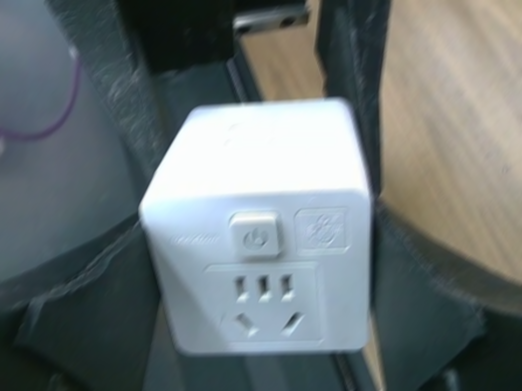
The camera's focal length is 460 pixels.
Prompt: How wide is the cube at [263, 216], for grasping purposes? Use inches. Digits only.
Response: 2.2

